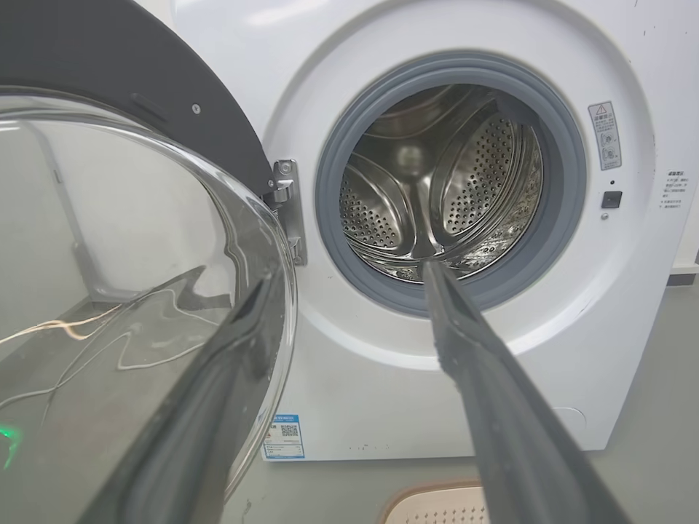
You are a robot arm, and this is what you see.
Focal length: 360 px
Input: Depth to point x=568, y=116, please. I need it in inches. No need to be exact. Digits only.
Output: 16
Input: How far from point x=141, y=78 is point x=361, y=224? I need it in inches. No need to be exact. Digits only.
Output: 24
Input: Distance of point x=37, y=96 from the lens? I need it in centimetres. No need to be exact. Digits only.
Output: 20
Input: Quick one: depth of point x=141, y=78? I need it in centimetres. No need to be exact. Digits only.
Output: 25
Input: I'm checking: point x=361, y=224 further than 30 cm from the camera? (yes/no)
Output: yes
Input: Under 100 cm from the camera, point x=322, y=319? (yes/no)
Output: yes
